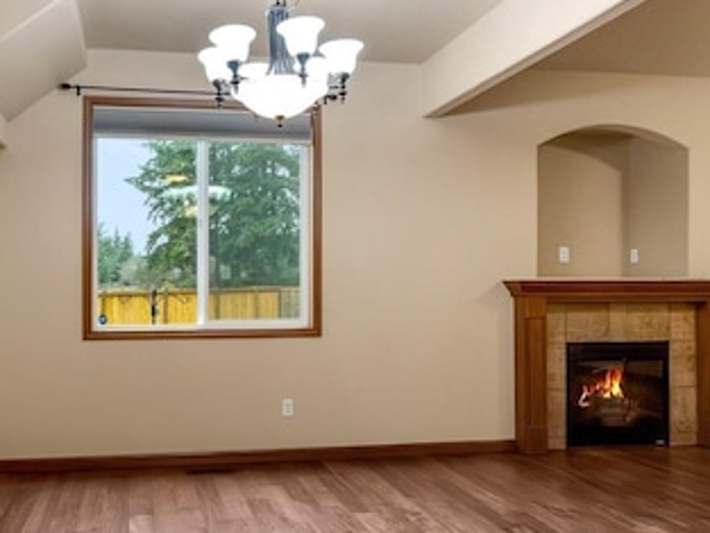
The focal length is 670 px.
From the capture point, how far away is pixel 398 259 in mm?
4821

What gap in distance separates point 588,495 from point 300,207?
2.49 meters

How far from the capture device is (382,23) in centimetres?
407

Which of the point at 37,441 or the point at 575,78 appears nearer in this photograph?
the point at 37,441

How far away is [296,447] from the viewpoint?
14.9 feet

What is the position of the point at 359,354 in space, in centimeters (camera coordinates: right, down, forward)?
(0, 61, 470)

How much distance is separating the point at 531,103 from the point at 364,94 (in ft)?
4.09

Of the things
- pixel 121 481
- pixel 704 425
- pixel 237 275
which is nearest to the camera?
pixel 121 481

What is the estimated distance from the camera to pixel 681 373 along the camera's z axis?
5478 mm

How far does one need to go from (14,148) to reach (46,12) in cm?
120

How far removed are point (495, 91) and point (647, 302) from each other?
1.93 metres

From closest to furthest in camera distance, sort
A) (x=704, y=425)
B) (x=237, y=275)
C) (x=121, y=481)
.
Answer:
1. (x=121, y=481)
2. (x=237, y=275)
3. (x=704, y=425)

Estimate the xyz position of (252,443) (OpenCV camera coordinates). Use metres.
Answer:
(-0.70, 1.19, 4.43)

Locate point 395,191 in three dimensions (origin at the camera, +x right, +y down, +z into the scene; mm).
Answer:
(252, -520, 4840)

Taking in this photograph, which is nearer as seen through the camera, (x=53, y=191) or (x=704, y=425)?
(x=53, y=191)

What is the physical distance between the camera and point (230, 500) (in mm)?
3636

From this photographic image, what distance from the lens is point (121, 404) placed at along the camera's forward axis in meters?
4.16

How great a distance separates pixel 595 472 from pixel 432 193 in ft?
6.86

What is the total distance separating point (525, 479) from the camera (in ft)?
14.1

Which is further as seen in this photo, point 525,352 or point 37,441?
point 525,352

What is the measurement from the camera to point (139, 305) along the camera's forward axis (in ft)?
14.4

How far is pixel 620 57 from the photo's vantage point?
493cm

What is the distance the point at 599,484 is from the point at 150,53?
3.87 m
